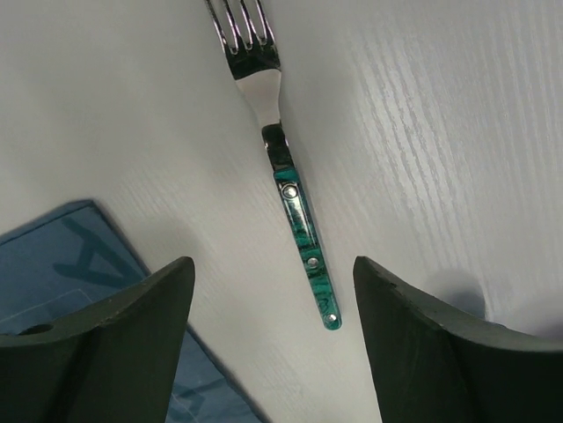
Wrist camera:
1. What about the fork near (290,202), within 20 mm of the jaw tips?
no
